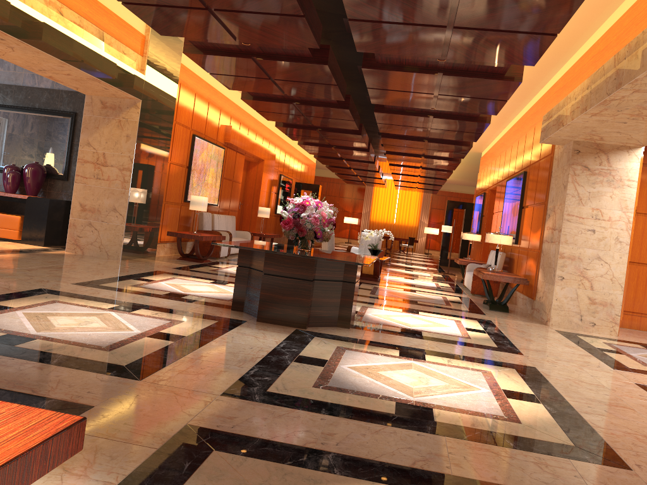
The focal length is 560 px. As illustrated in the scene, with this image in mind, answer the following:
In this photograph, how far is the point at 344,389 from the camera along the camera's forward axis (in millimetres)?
3750

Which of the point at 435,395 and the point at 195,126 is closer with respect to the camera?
the point at 435,395

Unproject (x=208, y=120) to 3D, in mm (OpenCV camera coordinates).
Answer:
(-2609, -2257, 12736)

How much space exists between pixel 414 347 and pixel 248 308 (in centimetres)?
182

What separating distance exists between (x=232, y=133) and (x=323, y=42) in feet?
16.4

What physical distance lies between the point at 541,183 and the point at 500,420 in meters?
6.88

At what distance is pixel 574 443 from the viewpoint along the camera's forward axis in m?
3.28

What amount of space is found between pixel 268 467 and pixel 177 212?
31.9 feet

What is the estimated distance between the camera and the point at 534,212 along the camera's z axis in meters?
9.90

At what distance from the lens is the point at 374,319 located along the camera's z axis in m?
6.78

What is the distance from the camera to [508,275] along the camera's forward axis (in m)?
9.34

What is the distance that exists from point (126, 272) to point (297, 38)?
409 centimetres

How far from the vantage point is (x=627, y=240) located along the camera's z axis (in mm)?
8018

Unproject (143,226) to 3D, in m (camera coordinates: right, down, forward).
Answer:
(-3.26, 0.11, 10.12)

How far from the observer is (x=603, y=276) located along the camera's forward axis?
805 centimetres

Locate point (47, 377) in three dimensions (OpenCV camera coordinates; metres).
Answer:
(-1.59, 0.91, 3.22)

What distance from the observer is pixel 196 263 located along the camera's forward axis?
10.6m

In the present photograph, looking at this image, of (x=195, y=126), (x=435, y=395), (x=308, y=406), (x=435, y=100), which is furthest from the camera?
(x=195, y=126)

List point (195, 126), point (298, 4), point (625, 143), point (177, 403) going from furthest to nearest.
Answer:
point (195, 126), point (625, 143), point (298, 4), point (177, 403)

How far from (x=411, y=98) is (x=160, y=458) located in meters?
7.70

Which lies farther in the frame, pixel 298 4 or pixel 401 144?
pixel 401 144

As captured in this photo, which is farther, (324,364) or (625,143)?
(625,143)

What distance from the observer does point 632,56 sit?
520cm
